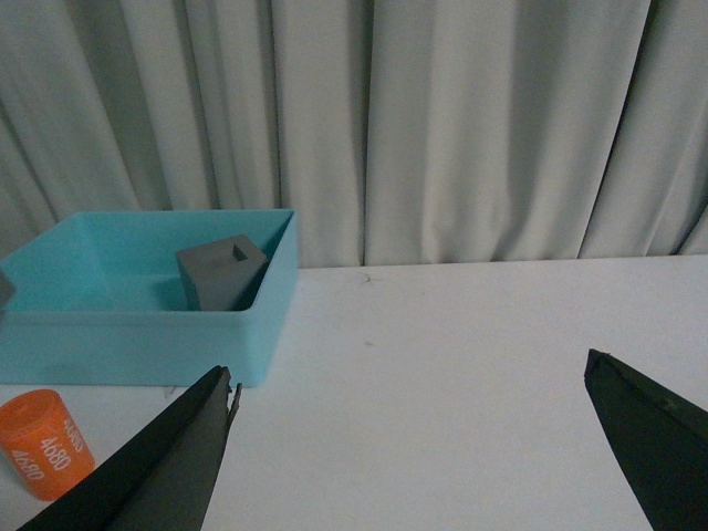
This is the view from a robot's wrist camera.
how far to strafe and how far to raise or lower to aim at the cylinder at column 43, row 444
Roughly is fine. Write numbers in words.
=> Left twenty-four centimetres, then down twenty-one centimetres.
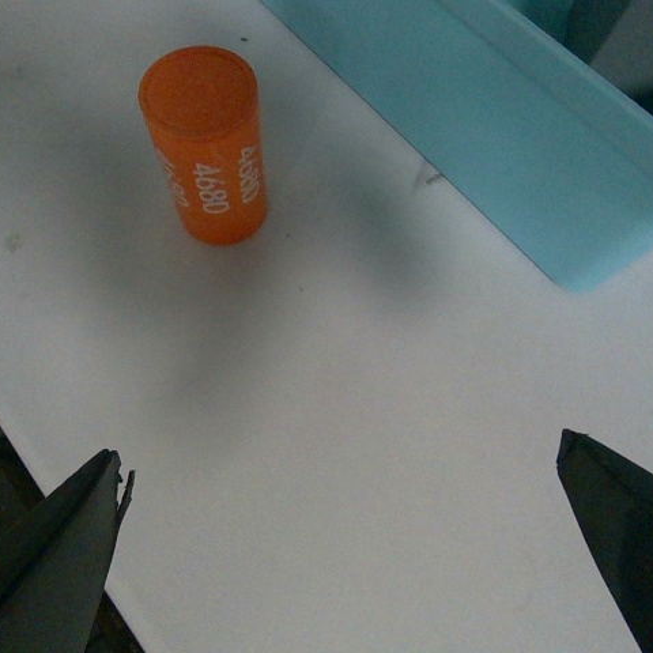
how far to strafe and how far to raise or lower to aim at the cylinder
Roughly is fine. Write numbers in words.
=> Left three centimetres, then up three centimetres.
